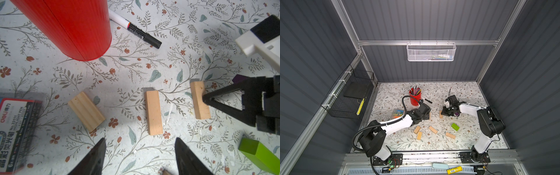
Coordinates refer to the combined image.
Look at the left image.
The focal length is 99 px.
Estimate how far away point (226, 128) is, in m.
0.220
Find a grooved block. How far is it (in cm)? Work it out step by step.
Position in the image: (86, 110)
Edges: (75, 96), (98, 126)
Span in pixels = √((98 - 75)² + (126 - 96)²) = 38 px
True span ≈ 6.0 cm
Distance = focal length · true span / span in pixels = 99 · 6.0 / 38 = 15.6 cm
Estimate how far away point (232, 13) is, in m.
0.308
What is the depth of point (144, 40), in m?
0.222
